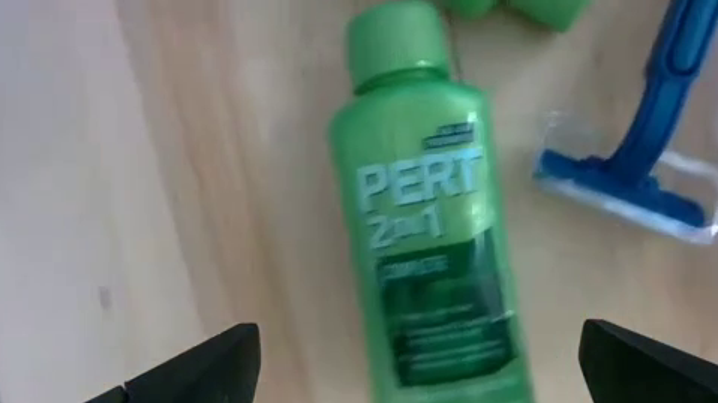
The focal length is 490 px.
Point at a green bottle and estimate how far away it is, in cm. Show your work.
Pixel: (412, 147)
Edges: (350, 241), (500, 217)
Size in pixels = sqrt((500 - 350)**2 + (241 - 217)**2) = 152 px
True size ~ 3.2 cm
Distance from the camera = focal length * true size / size in pixels = 490 * 3.2 / 152 = 10.3 cm
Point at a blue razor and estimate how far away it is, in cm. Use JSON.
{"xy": [613, 183], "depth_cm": 11.2}
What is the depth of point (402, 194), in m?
0.10
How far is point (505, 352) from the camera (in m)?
0.10
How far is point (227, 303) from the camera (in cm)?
13.4
